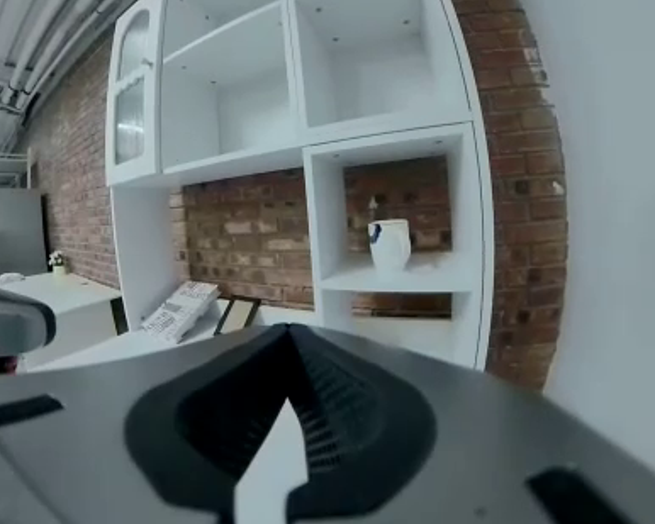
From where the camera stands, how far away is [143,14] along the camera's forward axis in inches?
17.29

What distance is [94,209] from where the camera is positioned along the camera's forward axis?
122.8cm

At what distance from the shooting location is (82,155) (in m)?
1.191

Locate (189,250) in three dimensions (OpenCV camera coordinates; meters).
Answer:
(-0.577, -0.031, 0.988)

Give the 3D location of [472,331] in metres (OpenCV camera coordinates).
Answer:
(0.246, 0.125, 0.427)

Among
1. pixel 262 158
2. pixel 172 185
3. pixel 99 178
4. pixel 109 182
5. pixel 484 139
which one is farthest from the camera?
pixel 99 178

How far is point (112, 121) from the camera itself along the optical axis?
56.4 centimetres

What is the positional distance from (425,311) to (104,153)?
180.9 centimetres

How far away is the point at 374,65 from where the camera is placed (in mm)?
545

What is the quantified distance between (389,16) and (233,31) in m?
0.378

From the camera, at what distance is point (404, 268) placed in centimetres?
52.2

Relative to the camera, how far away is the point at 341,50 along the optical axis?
0.551 meters

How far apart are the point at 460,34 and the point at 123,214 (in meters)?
1.030

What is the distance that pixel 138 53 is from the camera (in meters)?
0.480

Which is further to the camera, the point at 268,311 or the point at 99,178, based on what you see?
the point at 99,178

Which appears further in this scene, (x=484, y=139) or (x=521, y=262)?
(x=521, y=262)

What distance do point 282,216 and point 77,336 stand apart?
1.218 meters

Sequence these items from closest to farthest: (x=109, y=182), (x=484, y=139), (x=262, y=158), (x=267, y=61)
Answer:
1. (x=484, y=139)
2. (x=262, y=158)
3. (x=267, y=61)
4. (x=109, y=182)

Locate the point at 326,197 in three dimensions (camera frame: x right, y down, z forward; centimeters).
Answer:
(0.0, -13.0, 50.9)

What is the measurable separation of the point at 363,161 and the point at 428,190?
212 millimetres

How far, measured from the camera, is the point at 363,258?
640 mm

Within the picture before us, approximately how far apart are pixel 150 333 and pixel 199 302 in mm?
197
